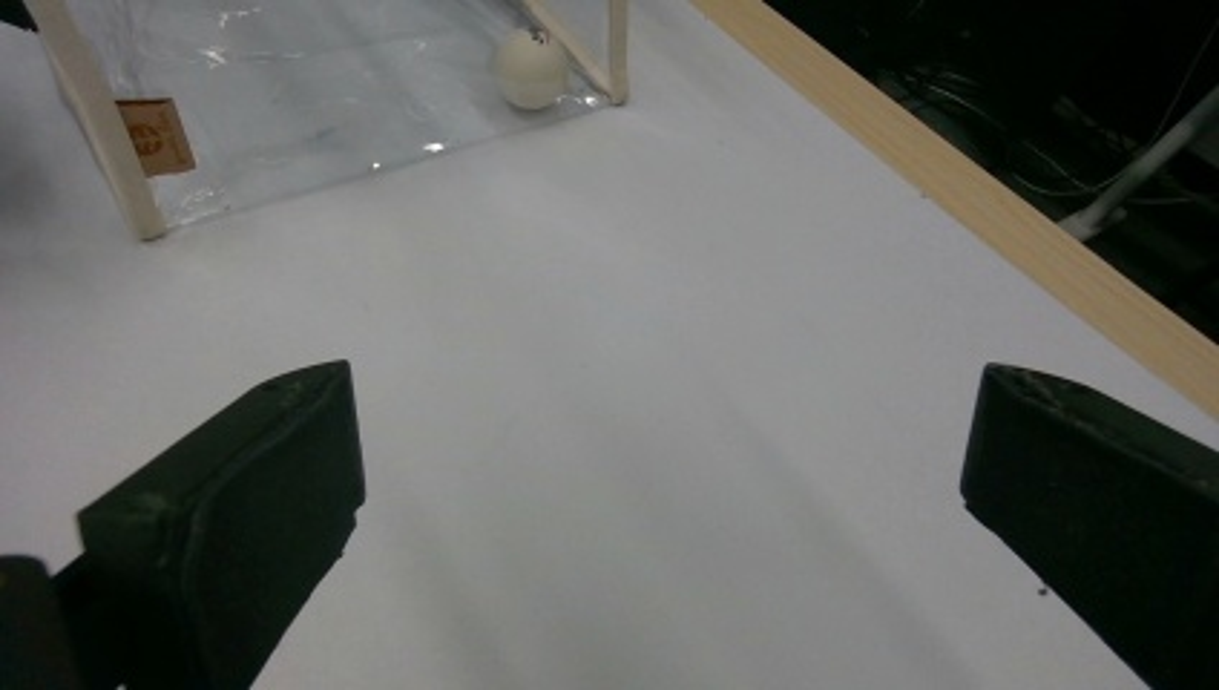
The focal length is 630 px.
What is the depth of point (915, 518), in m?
0.235
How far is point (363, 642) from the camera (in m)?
0.184
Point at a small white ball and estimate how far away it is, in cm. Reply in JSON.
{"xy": [530, 56], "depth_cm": 31.7}
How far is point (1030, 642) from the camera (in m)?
0.215
